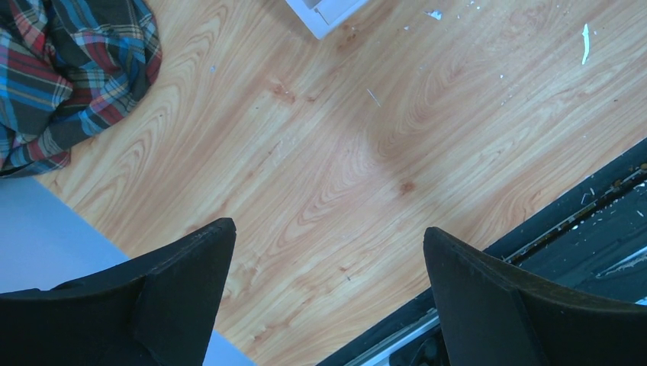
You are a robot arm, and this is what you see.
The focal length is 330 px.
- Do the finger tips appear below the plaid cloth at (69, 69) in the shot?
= yes
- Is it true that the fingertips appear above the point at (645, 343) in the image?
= yes
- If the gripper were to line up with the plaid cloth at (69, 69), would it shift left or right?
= left
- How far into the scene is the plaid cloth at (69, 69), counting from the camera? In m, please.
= 0.364
